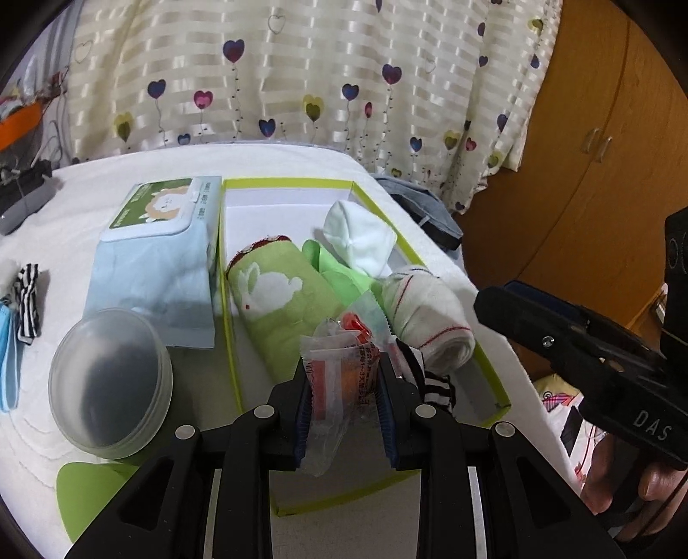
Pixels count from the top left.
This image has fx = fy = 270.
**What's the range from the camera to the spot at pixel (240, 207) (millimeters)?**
259 millimeters.

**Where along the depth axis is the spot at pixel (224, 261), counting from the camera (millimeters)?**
185 millimeters.

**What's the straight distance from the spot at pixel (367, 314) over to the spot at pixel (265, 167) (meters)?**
0.316 meters.

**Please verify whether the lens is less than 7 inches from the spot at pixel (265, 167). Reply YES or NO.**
NO.

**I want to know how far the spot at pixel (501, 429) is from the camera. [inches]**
2.5 inches.

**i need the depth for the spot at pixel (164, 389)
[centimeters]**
8.1 centimeters.

